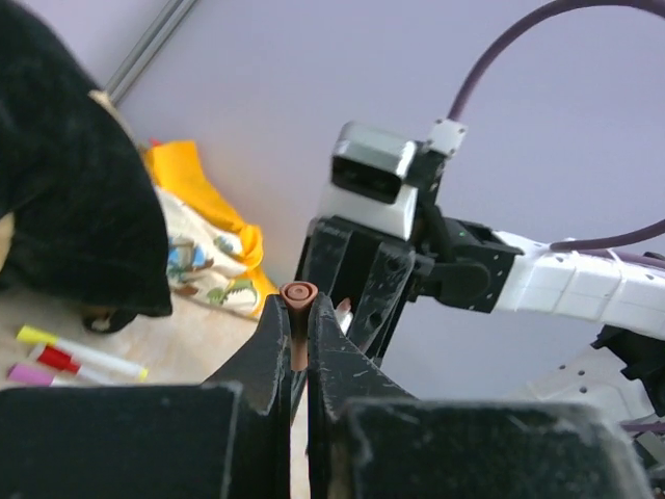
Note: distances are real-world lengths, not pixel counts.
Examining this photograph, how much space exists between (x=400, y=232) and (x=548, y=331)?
0.590 meters

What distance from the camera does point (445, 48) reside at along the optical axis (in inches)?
28.53

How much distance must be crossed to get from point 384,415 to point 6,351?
0.410 meters

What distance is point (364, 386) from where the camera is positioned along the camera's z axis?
79 millimetres

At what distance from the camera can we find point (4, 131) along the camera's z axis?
261 millimetres

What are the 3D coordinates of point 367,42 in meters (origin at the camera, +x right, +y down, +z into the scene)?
(0.056, -0.344, 0.748)

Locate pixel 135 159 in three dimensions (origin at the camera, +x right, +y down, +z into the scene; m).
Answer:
(-0.172, -0.078, 0.379)

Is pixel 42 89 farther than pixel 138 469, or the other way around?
pixel 42 89

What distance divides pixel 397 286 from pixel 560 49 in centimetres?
60.5

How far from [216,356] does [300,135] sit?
1.368ft

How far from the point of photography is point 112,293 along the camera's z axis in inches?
14.43

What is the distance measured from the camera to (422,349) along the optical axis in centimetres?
80.5

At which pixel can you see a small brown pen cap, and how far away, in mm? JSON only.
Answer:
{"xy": [300, 294], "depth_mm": 138}

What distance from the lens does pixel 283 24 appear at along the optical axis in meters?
0.768

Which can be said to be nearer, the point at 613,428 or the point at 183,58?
the point at 613,428

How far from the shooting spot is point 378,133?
0.245 metres

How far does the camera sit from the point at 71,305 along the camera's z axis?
1.394ft

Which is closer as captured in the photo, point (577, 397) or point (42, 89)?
point (42, 89)
